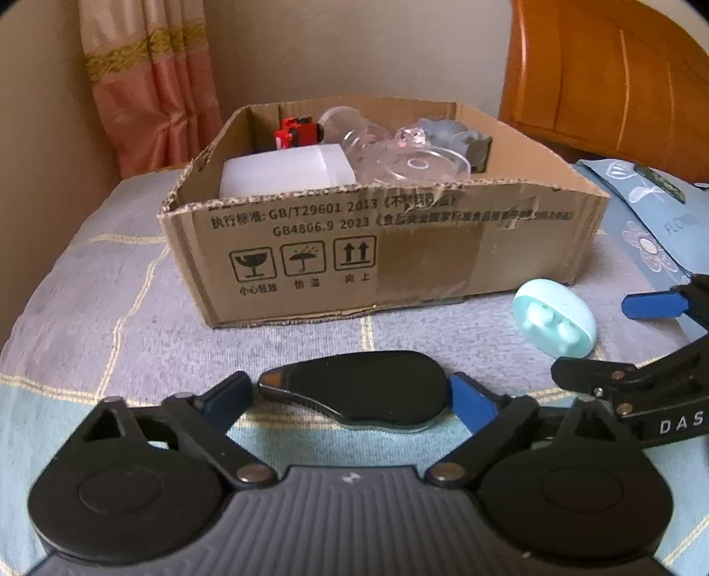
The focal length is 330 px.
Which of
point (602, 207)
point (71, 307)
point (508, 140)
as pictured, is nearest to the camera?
point (602, 207)

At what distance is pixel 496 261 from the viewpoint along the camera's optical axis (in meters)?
0.173

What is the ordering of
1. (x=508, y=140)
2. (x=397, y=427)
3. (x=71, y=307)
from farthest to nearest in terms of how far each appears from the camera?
(x=508, y=140), (x=71, y=307), (x=397, y=427)

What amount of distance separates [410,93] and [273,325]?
2.673 feet

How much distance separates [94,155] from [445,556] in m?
0.736

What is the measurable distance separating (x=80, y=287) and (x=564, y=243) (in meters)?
0.347

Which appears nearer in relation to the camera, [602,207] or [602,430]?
[602,430]

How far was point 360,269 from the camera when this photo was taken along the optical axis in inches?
6.42

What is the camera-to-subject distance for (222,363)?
0.533 ft

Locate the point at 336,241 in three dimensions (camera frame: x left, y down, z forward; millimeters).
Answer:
(7, -25, 148)

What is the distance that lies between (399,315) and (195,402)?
0.403 ft

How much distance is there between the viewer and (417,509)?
49 millimetres

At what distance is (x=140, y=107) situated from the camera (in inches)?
16.81

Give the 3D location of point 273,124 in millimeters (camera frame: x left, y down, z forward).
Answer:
(83, -187, 316)

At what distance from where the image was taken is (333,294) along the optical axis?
0.172 meters

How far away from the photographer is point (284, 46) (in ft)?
2.086

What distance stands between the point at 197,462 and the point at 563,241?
209 mm

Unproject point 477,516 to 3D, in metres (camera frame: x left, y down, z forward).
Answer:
(-0.022, 0.039, 0.046)

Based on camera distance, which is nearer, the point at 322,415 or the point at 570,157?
the point at 322,415

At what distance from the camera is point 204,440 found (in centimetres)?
7.0

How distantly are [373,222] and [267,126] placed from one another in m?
0.251

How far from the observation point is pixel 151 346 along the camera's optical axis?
16.7 cm

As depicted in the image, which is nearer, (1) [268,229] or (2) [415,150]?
(1) [268,229]
